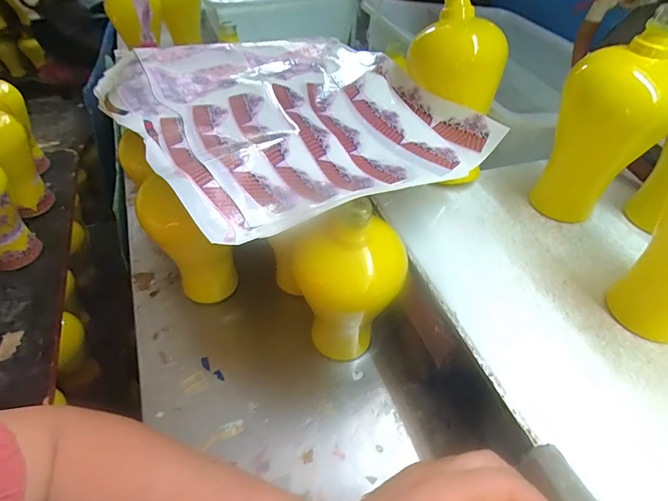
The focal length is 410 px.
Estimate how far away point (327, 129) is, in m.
0.433
